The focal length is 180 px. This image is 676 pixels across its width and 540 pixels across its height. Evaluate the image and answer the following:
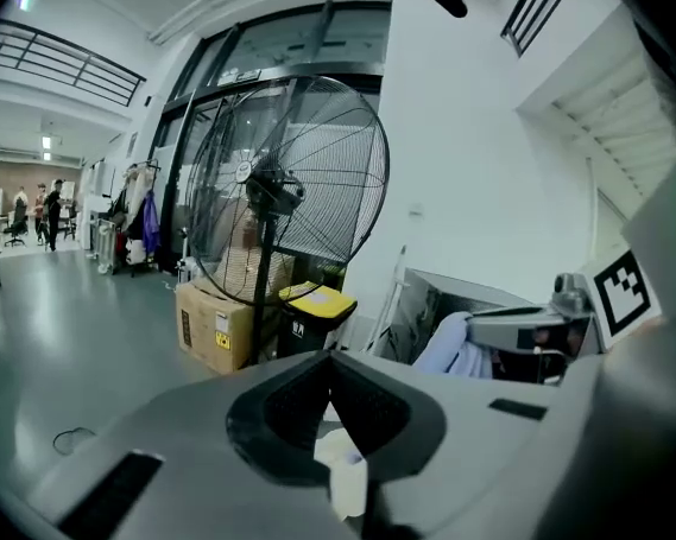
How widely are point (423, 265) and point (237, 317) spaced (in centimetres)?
118.1

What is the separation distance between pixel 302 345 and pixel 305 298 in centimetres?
31.1

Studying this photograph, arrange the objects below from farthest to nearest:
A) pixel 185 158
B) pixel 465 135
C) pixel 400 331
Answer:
pixel 185 158, pixel 465 135, pixel 400 331

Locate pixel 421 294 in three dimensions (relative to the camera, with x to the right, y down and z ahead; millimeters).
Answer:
(298, 91, 616)

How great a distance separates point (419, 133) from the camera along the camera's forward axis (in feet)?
3.389

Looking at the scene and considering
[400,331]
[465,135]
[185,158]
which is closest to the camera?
[400,331]

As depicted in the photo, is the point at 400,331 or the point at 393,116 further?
the point at 393,116

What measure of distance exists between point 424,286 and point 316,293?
0.671 metres

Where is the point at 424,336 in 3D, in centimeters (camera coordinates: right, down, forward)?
(25.9, 19.8, 49.6)

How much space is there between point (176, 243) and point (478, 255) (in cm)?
329.7

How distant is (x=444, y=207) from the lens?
1091 millimetres

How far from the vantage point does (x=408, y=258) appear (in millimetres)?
1181

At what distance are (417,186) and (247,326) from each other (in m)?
1.388

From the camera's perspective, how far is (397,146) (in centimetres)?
107.7

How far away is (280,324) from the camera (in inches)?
42.62

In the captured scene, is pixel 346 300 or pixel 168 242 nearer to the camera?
pixel 346 300

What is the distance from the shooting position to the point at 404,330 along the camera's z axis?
0.715 meters

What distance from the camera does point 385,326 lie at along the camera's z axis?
102.9 centimetres

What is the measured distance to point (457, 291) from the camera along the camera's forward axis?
0.509 m

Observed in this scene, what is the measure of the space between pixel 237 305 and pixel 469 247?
1.505 metres

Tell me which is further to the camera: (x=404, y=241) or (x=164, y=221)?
(x=164, y=221)

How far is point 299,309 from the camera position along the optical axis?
955 millimetres

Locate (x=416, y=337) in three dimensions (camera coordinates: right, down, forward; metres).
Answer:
(0.262, 0.226, 0.560)
